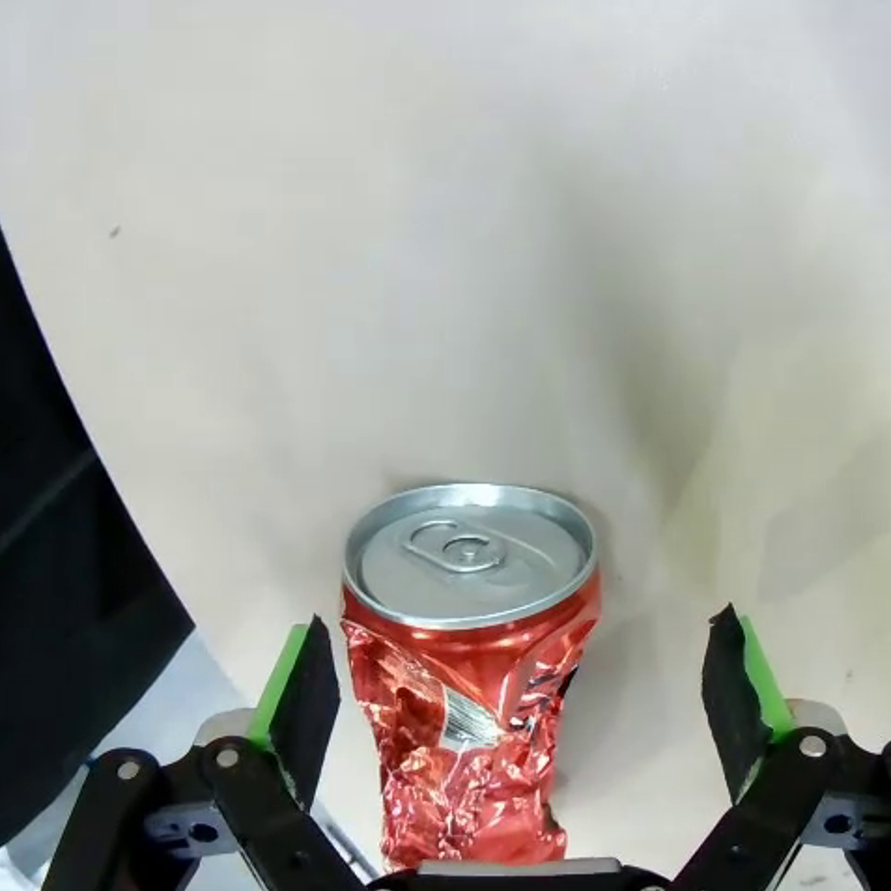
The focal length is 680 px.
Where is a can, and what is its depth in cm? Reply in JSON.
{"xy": [471, 602], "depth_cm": 12.2}
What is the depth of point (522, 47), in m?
0.115
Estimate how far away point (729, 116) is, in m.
0.110
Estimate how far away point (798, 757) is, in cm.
8.8
